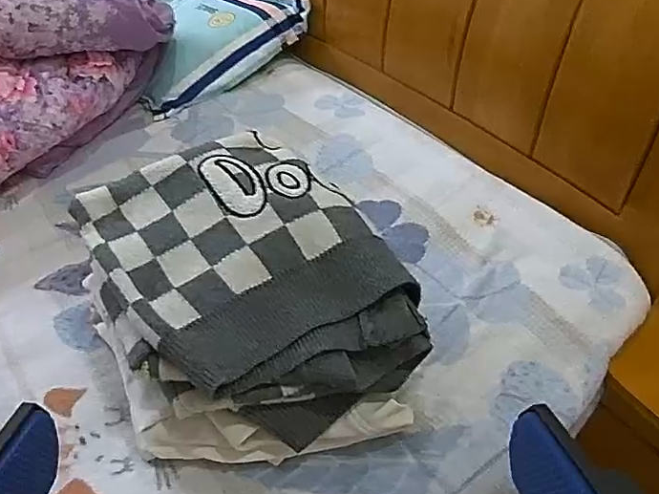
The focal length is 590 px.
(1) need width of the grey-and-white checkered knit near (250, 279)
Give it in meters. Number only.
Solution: 0.275
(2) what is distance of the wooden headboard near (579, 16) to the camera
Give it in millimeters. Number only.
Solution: 713
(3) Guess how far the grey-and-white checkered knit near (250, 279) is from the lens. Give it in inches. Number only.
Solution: 22.8
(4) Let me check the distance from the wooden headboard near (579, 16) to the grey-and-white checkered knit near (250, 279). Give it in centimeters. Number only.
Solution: 59.2
